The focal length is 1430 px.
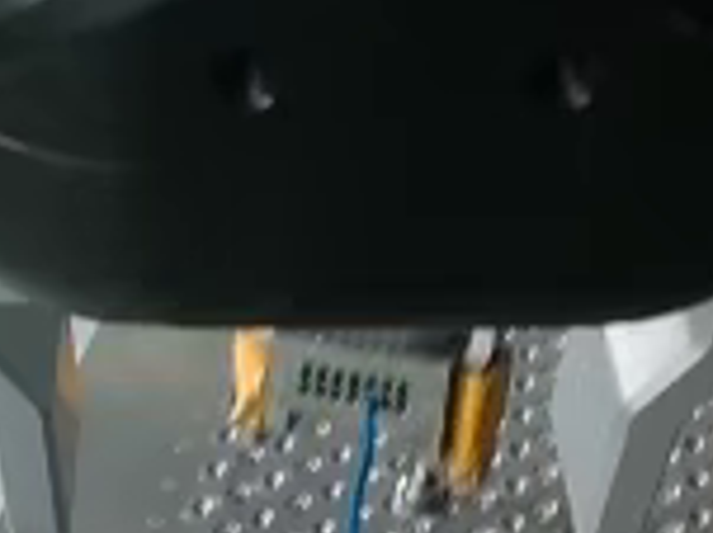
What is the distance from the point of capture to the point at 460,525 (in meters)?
0.471

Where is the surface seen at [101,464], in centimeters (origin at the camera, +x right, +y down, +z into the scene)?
(-8.6, 6.7, 47.6)

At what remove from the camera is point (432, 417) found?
0.338 m

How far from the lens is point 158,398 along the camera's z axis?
0.512 metres

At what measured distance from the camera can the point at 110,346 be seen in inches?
21.09

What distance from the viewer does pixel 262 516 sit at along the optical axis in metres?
0.466

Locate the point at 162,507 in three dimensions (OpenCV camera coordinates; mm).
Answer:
(-63, 78, 461)

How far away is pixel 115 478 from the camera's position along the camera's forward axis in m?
0.471

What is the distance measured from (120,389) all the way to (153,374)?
0.050ft

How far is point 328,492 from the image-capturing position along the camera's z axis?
0.480 meters

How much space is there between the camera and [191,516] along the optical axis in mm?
461

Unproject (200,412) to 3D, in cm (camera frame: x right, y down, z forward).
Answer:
(-5.5, 5.2, 50.8)

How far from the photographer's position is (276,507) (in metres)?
0.468
